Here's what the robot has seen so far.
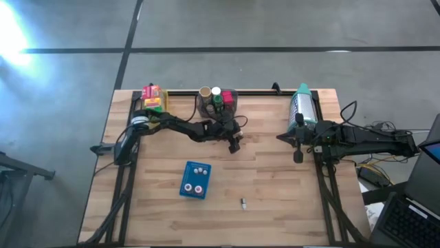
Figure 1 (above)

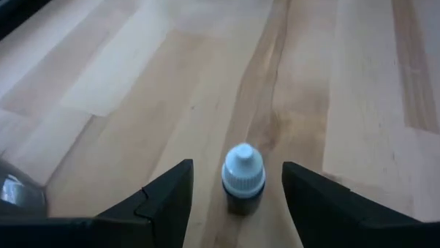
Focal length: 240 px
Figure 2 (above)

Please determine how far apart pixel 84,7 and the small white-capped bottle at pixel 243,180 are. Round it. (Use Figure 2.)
About 24 centimetres.
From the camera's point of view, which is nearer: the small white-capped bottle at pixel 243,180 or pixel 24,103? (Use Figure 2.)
the small white-capped bottle at pixel 243,180
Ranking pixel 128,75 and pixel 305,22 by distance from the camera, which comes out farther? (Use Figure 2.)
I'd go with pixel 305,22.
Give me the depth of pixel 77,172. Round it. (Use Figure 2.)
Depth: 13 centimetres.
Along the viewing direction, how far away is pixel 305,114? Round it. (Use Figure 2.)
It's roughly 15 centimetres from the lens.
